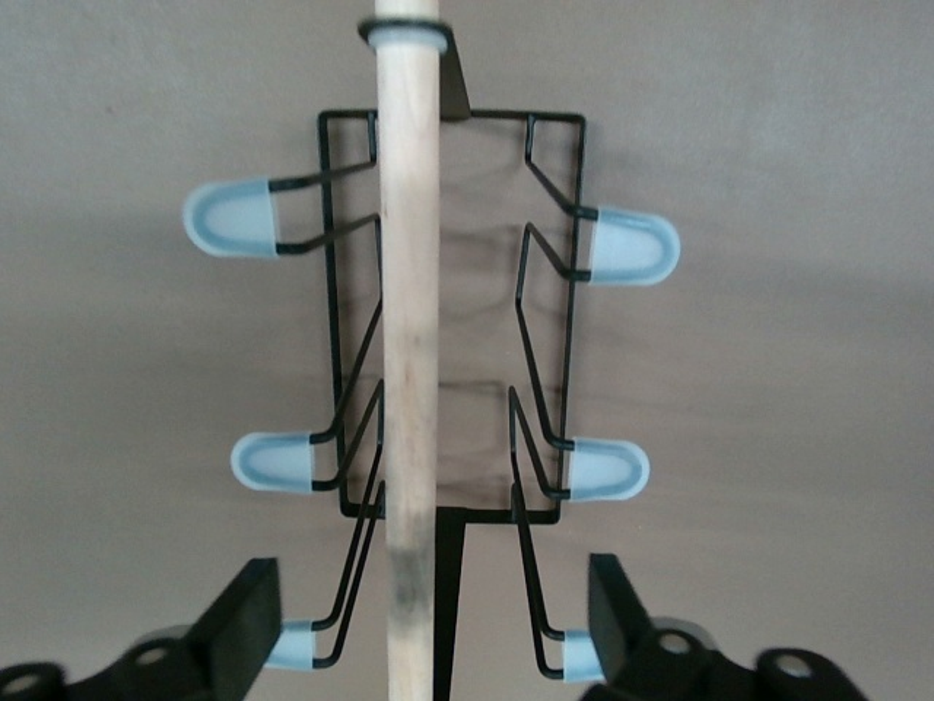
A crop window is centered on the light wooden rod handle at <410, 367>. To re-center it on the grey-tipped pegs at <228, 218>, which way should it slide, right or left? left
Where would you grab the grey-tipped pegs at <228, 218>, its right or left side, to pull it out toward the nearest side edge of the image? left
